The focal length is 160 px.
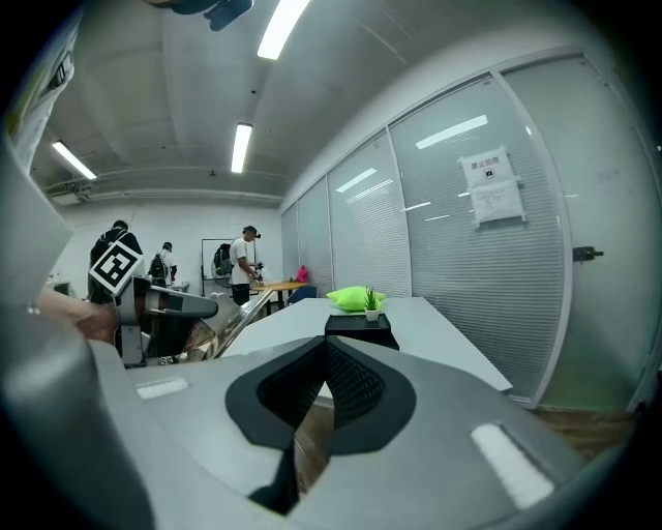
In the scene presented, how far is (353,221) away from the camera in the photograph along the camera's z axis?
1696mm

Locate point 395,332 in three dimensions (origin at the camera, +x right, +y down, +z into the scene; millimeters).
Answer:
(266, 289, 579)

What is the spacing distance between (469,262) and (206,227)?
13.963 feet

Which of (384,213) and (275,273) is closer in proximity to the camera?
(384,213)

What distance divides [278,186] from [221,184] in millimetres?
1385

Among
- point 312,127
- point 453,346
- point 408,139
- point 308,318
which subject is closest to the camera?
point 453,346

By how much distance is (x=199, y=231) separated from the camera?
2798 mm

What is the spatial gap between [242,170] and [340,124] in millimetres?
1923

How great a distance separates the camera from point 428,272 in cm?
105.0

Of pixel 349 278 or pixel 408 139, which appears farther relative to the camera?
pixel 349 278

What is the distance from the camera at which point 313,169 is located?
7.723 feet

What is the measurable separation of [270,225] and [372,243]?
3028 mm

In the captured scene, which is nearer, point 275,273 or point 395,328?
point 395,328

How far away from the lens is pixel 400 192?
1184 mm

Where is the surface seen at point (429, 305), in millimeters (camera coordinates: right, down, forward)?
(608, 269, 845)

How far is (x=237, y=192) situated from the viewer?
3.02 meters

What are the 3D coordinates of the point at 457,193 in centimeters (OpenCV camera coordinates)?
(85.5, -46.3, 82.8)

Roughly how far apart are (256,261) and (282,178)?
2165 millimetres

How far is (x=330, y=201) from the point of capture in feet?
6.68

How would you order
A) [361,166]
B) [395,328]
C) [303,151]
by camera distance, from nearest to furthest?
[395,328] < [361,166] < [303,151]

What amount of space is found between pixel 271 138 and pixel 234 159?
0.89 m

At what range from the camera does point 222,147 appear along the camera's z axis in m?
2.28

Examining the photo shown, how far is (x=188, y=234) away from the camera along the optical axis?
8.745ft
